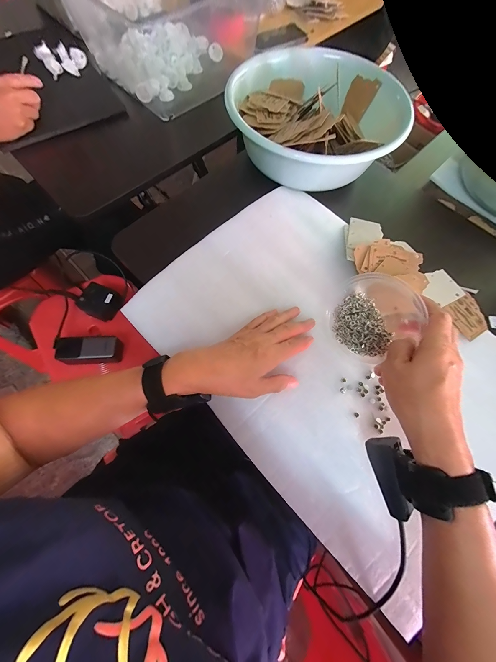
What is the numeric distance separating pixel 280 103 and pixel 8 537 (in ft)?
2.125

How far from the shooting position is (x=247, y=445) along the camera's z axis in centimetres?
33.1

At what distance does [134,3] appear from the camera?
65.7 centimetres

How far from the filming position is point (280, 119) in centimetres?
44.7

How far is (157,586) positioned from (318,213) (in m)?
0.512

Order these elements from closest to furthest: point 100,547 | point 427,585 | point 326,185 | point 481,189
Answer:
point 100,547
point 427,585
point 326,185
point 481,189

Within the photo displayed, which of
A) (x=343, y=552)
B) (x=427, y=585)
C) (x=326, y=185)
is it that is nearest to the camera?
(x=427, y=585)

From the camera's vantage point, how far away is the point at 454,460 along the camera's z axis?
20.2 cm

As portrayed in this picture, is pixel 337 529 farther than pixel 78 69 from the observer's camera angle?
No

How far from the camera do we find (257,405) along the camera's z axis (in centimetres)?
33.8

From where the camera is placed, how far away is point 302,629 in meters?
0.734

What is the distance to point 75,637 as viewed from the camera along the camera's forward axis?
0.144 m

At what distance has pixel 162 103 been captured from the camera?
0.556m

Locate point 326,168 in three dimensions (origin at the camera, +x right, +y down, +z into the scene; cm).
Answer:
(13.4, -27.8, 44.3)

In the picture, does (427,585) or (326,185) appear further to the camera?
(326,185)

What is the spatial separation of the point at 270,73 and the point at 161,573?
2.438ft

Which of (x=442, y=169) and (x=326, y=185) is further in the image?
(x=442, y=169)

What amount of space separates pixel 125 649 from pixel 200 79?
90.0 cm

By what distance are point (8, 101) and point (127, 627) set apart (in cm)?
73.4

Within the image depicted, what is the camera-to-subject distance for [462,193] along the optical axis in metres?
0.549

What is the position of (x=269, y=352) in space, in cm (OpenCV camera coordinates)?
(2.5, 2.6, 30.4)

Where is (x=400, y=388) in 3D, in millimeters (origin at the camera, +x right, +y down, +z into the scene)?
(144, 54, 245)

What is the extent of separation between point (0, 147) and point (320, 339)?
2.267ft
